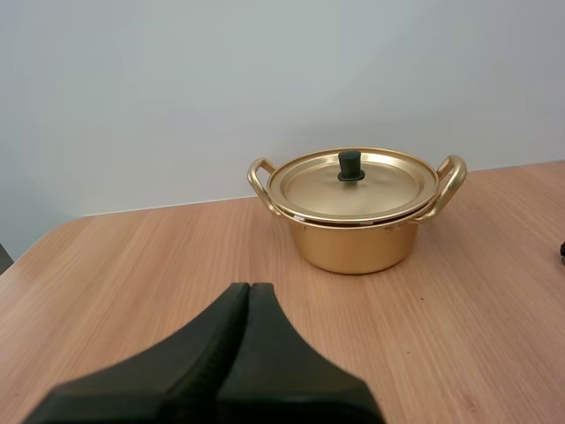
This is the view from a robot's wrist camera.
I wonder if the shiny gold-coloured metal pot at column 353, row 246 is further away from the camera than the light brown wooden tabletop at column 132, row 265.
Nope

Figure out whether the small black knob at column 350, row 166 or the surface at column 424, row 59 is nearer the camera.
small black knob at column 350, row 166

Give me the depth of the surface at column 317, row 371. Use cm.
6.2

